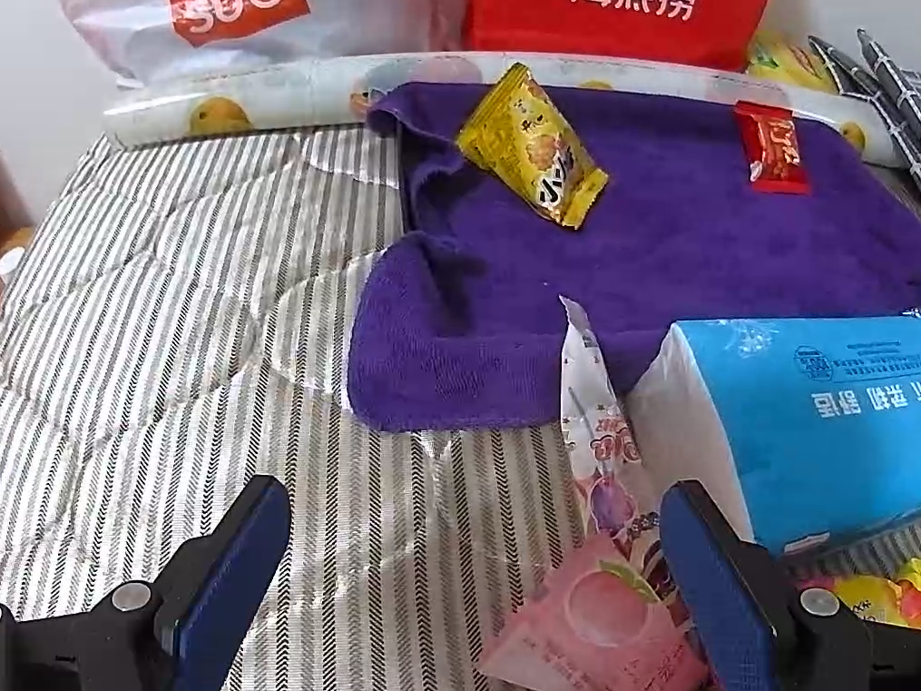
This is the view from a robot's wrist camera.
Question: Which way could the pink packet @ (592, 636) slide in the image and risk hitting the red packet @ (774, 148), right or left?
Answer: Right

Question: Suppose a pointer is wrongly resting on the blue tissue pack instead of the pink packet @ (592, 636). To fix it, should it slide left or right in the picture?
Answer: Left

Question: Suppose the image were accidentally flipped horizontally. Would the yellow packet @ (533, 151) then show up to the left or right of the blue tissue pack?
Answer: Right

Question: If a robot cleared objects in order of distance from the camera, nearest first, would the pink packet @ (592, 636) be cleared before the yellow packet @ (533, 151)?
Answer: Yes

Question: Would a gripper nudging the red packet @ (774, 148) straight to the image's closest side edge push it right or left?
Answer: Right

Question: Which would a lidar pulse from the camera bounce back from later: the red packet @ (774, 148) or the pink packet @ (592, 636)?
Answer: The red packet

